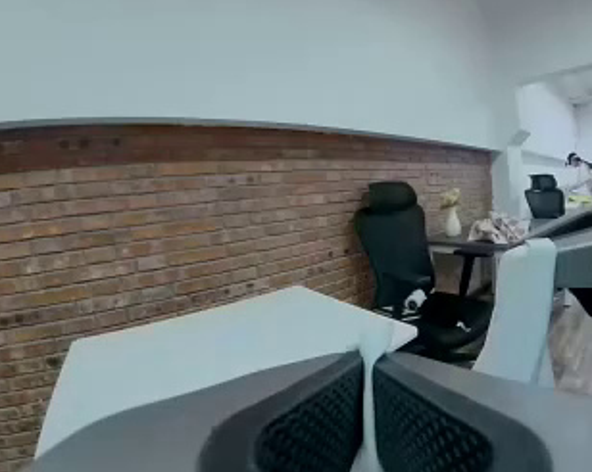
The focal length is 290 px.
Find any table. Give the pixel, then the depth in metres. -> (198, 344), 0.79 m
